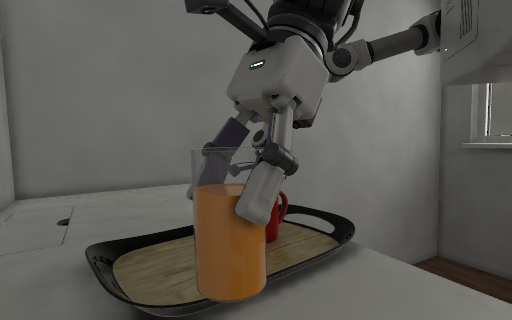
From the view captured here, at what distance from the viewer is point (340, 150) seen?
5.624 feet

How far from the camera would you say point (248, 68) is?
253 millimetres

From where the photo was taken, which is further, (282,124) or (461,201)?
(461,201)

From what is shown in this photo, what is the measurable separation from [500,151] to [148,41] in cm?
218.6

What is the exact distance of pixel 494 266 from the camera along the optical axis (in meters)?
1.952

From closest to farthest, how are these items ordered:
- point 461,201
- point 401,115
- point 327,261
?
1. point 327,261
2. point 401,115
3. point 461,201

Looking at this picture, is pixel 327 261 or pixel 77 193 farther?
pixel 77 193

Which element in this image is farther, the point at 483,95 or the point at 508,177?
the point at 483,95

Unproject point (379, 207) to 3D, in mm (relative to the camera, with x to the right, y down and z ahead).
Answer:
(814, 313, 1914)

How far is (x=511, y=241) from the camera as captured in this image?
1863 mm

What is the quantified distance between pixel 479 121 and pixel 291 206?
2.075 meters

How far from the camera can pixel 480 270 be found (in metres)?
2.014

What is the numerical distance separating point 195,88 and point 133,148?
0.366 metres

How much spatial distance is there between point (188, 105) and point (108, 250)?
881mm

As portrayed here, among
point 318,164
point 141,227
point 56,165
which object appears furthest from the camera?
point 318,164

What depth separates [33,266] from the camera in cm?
46.0

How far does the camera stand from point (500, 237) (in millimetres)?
1913

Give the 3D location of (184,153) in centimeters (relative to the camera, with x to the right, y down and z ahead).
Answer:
(-31.1, -2.8, 126.4)

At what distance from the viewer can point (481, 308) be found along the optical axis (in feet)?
1.063

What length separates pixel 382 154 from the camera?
1.898 meters

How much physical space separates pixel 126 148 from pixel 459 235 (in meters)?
2.313

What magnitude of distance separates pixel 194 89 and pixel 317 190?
0.868 meters

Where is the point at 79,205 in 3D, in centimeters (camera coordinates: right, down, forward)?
(-54.0, 13.9, 88.9)
